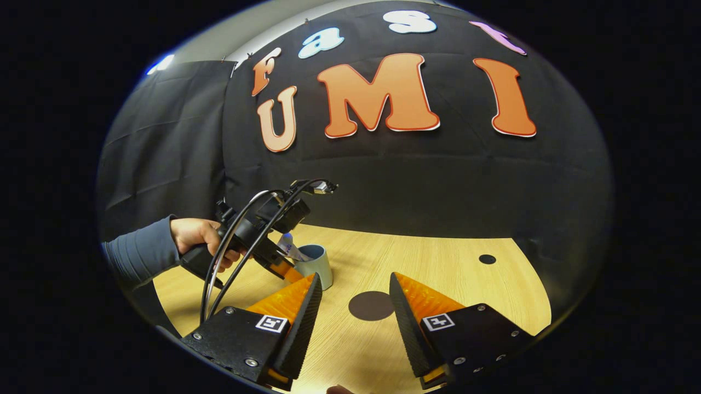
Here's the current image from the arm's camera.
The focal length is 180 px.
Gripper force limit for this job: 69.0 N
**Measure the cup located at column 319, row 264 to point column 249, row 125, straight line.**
Roughly 825 millimeters

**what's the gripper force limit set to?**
The gripper force limit is 69.0 N.

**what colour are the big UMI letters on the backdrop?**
Orange

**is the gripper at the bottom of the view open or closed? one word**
Open

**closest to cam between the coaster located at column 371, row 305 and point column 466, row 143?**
The coaster located at column 371, row 305

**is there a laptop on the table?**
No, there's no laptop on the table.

